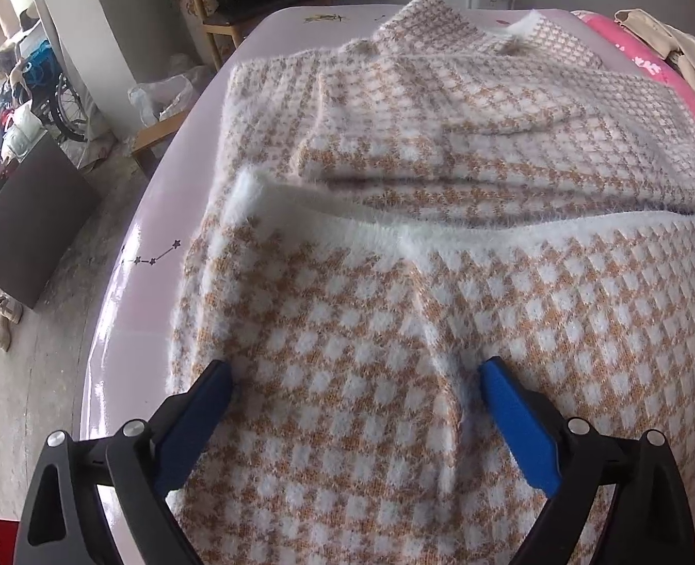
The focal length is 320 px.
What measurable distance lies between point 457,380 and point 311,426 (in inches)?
2.02

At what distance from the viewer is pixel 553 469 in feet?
0.174

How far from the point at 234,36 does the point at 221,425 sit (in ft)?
3.316

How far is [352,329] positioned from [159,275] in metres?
0.116

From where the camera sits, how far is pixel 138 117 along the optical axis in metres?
1.034

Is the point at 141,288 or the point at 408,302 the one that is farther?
the point at 141,288

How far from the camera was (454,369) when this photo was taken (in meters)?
0.100

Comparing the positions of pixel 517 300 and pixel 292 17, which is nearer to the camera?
pixel 517 300

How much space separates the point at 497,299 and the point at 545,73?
0.657ft

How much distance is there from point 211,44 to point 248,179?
124.6 cm

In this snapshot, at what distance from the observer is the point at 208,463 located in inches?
3.59

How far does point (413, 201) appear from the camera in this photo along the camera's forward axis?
135mm

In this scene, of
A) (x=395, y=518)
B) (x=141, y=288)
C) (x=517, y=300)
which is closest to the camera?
(x=395, y=518)

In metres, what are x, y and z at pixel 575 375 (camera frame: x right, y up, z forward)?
(0.080, -0.033, 0.088)

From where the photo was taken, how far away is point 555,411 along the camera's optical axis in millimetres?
69

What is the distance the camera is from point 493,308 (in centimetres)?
10.7

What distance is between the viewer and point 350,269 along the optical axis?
0.400ft

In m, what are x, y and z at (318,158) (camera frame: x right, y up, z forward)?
(-0.013, 0.054, 0.132)

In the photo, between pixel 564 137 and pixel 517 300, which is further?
pixel 564 137

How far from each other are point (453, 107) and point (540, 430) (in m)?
0.165

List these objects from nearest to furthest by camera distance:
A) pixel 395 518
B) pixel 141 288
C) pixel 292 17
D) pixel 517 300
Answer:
pixel 395 518 → pixel 517 300 → pixel 141 288 → pixel 292 17

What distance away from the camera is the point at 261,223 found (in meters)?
0.118

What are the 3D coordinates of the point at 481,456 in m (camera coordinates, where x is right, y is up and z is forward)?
(0.044, -0.058, 0.087)
